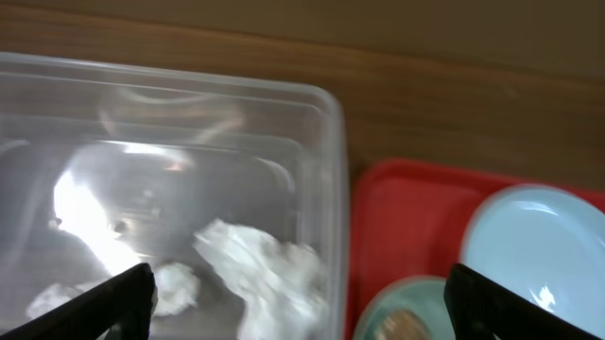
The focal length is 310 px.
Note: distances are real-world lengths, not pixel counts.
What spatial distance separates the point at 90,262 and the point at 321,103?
226mm

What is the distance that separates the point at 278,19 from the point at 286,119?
177 mm

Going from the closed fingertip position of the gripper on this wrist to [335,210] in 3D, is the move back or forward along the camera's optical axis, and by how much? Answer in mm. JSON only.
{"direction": "forward", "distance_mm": 87}

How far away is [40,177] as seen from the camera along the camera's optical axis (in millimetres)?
268

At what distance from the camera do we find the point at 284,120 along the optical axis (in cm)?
24.6

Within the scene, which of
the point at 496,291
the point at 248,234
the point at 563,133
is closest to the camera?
the point at 496,291

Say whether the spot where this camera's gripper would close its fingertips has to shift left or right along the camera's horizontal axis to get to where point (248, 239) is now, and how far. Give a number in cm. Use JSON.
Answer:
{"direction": "left", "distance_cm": 3.9}

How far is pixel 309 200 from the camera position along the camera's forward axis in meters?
0.283

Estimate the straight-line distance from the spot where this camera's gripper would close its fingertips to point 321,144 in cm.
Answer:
12.7

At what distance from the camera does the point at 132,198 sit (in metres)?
0.270

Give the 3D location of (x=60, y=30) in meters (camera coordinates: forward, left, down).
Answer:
(0.327, 0.262, -0.151)

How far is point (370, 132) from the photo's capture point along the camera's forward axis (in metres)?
0.322

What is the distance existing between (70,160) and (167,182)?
0.091m

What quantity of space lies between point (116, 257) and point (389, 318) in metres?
0.225

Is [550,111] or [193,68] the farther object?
[550,111]

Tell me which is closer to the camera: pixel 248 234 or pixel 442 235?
pixel 248 234

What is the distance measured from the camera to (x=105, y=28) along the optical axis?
334 mm

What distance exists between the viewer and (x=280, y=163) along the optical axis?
29.3 cm

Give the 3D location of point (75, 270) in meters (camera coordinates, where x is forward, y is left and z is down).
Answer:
(0.246, 0.184, 0.081)

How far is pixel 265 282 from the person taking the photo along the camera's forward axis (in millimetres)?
204

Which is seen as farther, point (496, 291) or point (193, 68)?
point (193, 68)

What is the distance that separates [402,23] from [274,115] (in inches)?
9.65

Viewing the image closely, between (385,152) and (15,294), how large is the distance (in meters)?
0.338

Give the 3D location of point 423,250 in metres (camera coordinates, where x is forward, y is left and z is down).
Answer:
(0.282, -0.111, 0.074)

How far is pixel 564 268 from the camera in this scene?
0.287m

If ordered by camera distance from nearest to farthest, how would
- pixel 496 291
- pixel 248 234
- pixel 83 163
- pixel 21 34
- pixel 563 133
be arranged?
pixel 496 291, pixel 248 234, pixel 83 163, pixel 21 34, pixel 563 133

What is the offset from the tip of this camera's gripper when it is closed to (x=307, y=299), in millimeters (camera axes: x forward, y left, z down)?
(77, -4, 39)
